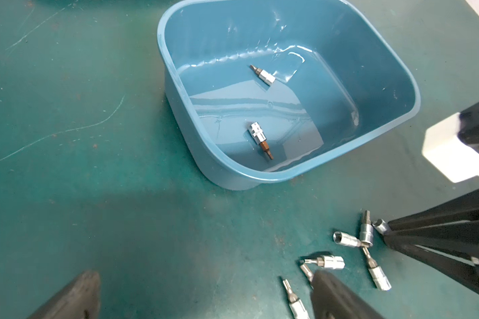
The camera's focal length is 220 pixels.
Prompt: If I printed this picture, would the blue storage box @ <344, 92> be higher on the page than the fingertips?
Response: Yes.

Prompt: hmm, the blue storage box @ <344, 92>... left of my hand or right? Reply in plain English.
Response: In the photo, the blue storage box @ <344, 92> is found to the right of the gripper.

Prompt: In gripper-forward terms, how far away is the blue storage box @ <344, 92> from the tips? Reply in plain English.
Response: To be level with the blue storage box @ <344, 92>, the gripper must still advance 22.2 cm.

